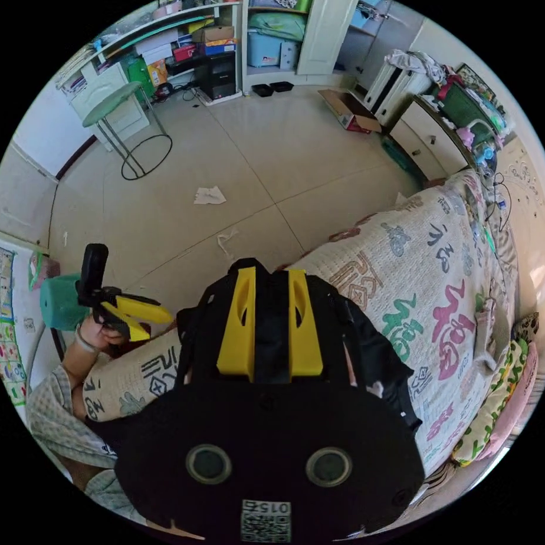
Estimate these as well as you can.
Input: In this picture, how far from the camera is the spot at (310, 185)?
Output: 0.752 metres
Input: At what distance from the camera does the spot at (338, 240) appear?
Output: 0.266 metres
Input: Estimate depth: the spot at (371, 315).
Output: 0.209 metres
